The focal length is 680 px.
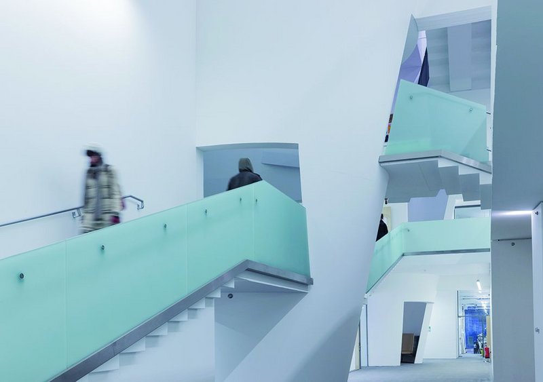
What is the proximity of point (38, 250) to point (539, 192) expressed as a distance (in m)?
5.01

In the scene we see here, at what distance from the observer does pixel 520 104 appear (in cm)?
393

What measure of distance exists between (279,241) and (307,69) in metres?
3.78

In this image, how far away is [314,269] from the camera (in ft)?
37.3

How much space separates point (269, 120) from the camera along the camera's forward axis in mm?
11992

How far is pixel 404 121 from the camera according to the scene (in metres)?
10.8

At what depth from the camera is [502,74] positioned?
3523 mm

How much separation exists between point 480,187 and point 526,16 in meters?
8.45

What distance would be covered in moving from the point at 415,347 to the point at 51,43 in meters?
22.8

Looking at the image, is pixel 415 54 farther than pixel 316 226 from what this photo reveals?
Yes

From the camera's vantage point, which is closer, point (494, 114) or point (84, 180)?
point (494, 114)

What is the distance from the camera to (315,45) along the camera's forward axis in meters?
11.9

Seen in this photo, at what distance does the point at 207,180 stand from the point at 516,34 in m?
15.7

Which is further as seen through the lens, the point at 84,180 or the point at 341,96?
the point at 341,96

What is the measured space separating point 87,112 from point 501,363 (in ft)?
26.6

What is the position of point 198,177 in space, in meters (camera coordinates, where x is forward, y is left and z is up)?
(12.30, 1.32, 0.25)

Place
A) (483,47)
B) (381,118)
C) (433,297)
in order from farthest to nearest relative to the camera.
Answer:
(433,297) > (483,47) > (381,118)

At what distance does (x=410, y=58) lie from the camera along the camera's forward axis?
712 inches

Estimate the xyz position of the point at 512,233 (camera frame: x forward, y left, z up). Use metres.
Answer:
(11.03, -3.92, -0.68)

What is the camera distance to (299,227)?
10539 millimetres

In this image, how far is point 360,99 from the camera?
38.0 feet

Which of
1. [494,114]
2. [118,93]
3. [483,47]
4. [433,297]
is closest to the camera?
[494,114]

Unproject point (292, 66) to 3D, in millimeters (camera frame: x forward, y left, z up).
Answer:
(11977, -365, 2203)
